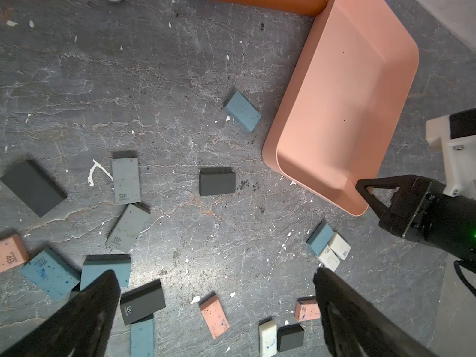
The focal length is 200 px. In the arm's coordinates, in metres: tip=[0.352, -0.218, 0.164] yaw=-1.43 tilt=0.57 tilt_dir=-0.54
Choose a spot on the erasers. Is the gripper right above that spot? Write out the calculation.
Erasers: pixel (216, 186)
Going straight down, the gripper lands at: (169, 212)
Error right in the picture: about 0.054 m
Error up in the picture: about 0.028 m
Picture right, in the arm's axes = (cos(yaw), sin(yaw)) = (cos(-1.43), sin(-1.43)) = (0.140, -0.990)
Picture up, in the arm's axes = (-sin(yaw), cos(yaw)) = (0.990, 0.140)
Move = error right * picture right + error up * picture up = 0.054 * (0.140, -0.990) + 0.028 * (0.990, 0.140) = (0.035, -0.050) m
New position = tip + move = (0.352, -0.218) + (0.035, -0.050) = (0.387, -0.268) m
Length of the move = sqrt(0.035^2 + (-0.050)^2) = 0.061 m
Lined up (within 0.02 m)? 0.061 >= 0.02, so no
